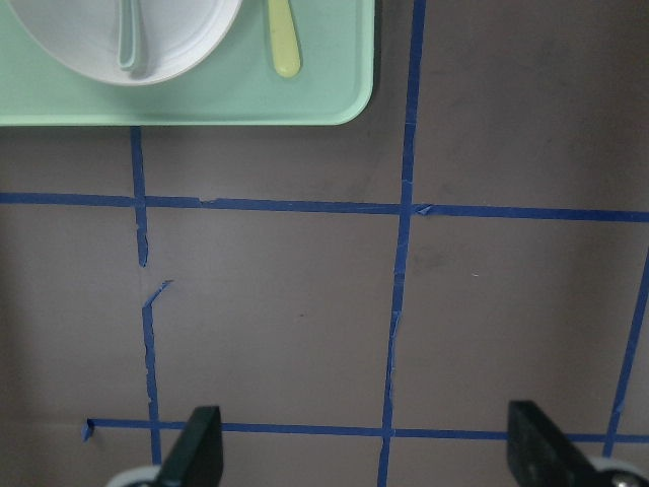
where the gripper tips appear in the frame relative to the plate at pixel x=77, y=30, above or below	below
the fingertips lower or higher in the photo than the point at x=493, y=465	higher
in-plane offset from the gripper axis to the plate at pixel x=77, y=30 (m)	0.216 left, 0.207 up
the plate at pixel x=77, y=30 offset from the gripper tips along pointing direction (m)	0.240
